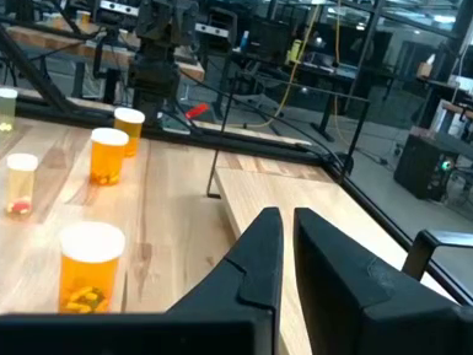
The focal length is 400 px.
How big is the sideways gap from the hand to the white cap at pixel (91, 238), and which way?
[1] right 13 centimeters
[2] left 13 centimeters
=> [2]
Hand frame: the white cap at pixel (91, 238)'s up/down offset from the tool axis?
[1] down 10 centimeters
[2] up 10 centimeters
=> [1]
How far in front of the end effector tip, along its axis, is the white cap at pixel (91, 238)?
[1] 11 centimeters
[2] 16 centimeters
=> [2]
